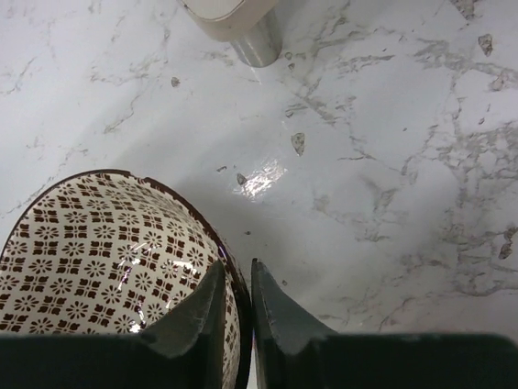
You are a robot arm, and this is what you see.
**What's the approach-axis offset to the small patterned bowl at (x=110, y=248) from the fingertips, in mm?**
24 millimeters

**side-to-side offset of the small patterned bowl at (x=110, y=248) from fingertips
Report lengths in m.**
left 0.064 meters

